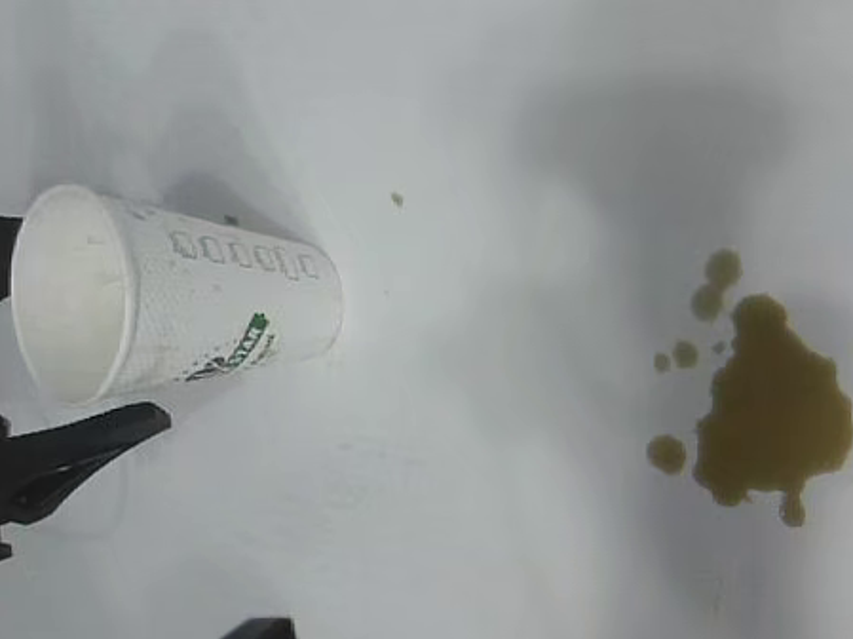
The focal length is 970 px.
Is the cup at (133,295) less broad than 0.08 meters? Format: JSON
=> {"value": true}
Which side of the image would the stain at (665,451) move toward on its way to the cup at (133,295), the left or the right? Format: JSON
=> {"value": "left"}
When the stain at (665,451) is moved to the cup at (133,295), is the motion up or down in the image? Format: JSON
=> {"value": "up"}
